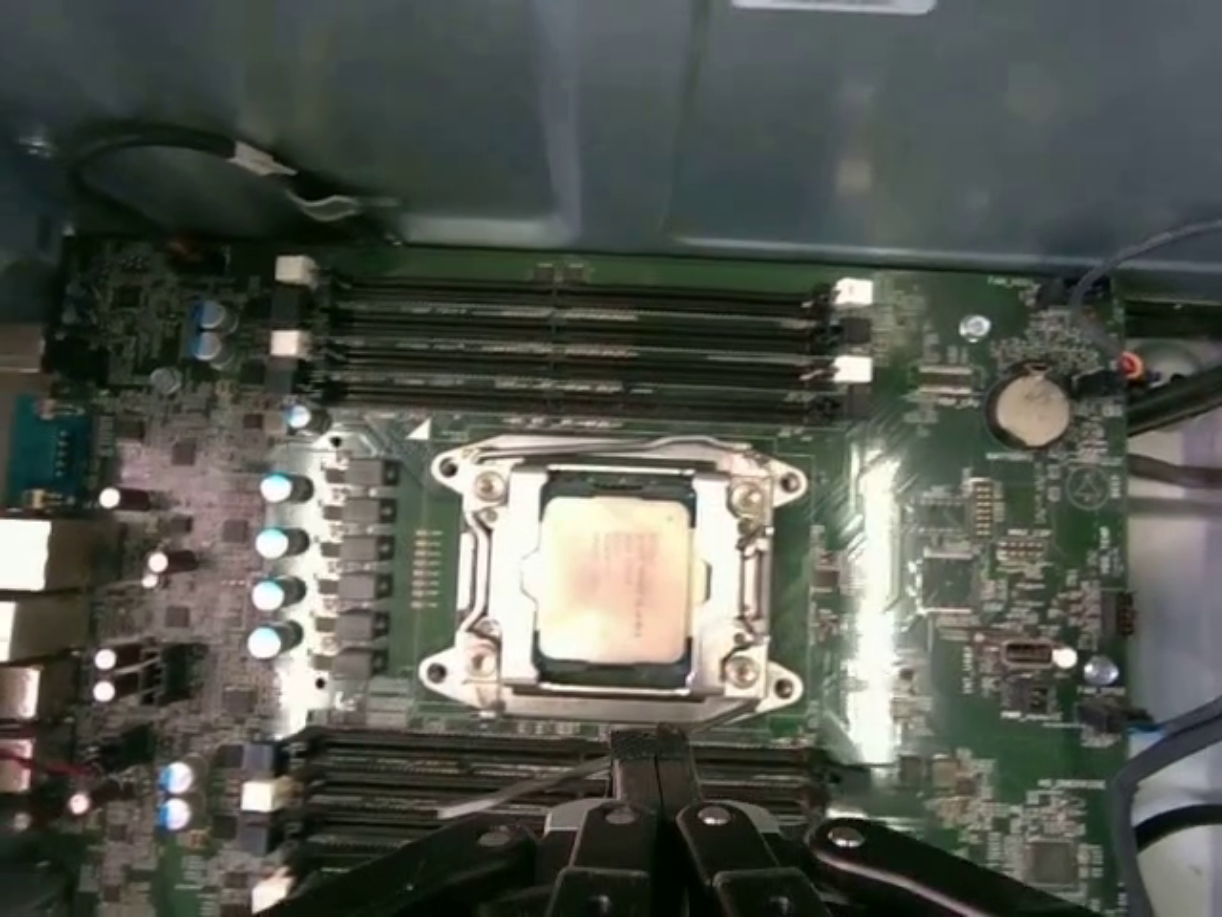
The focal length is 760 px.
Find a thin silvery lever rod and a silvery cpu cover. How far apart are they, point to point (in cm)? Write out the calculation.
Thin silvery lever rod: at (524, 789), depth ~ 19.7 cm
Silvery cpu cover: at (743, 556), depth ~ 20.2 cm
Offset across the image ~ 8.4 cm
Depth offset = 20.2 - 19.7 = 0.5 cm
Straight-line distance = sqrt(offset across the image**2 + depth offset**2) = sqrt(8.4**2 + 0.5**2) = 8.4 cm
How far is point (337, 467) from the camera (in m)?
0.209
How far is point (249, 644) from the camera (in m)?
0.205
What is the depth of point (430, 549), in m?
0.208
